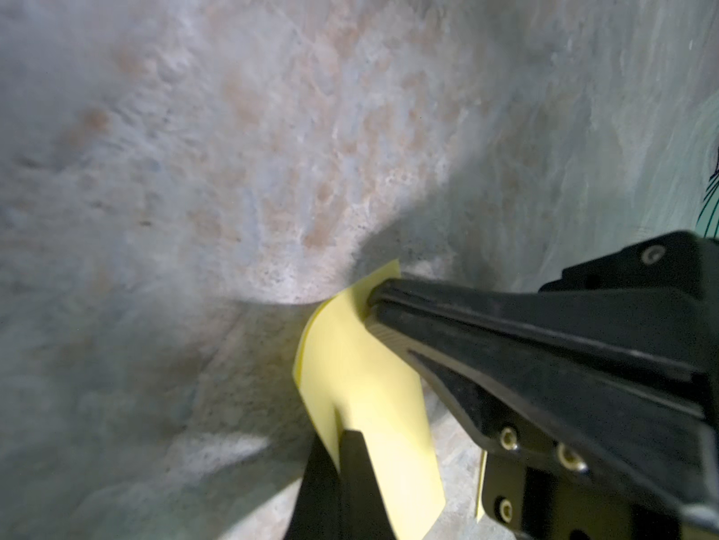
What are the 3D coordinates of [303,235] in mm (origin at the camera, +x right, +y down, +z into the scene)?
(-15, -8, 79)

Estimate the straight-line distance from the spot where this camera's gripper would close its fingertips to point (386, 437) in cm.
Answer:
2.6

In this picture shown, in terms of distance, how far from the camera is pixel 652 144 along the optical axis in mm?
264

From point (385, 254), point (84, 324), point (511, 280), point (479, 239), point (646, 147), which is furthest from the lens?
point (646, 147)

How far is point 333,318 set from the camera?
3.51 inches

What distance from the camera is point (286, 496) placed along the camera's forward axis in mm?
91

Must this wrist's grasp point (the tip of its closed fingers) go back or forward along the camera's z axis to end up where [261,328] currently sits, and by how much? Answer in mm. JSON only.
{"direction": "back", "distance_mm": 18}

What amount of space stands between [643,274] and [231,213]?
12.7 centimetres

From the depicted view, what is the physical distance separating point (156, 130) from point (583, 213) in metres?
0.23

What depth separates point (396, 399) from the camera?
0.11 meters

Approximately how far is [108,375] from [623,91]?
286 millimetres

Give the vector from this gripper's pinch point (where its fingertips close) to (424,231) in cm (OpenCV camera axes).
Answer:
(2.9, -6.5, 1.4)

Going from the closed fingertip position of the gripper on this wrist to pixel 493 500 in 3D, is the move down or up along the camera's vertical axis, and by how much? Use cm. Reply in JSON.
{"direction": "down", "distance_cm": 2.8}

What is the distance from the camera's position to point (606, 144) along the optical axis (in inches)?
7.89

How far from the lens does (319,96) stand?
2.94 inches

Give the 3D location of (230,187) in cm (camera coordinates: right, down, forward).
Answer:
(-2.9, -1.7, 6.5)

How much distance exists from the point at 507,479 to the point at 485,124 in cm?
12.2

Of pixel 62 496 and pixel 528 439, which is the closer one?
pixel 62 496

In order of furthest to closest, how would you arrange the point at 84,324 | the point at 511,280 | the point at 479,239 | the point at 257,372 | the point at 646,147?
the point at 646,147 → the point at 511,280 → the point at 479,239 → the point at 257,372 → the point at 84,324

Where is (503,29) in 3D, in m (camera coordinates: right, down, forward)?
(0.052, -0.082, 0.115)

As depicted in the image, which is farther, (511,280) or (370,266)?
(511,280)

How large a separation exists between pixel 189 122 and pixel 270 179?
0.063ft

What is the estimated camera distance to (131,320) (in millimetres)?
58

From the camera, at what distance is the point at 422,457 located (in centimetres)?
13.3

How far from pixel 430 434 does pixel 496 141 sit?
119 mm

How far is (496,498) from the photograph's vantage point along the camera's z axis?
114 mm

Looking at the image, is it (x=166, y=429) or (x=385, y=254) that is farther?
(x=385, y=254)
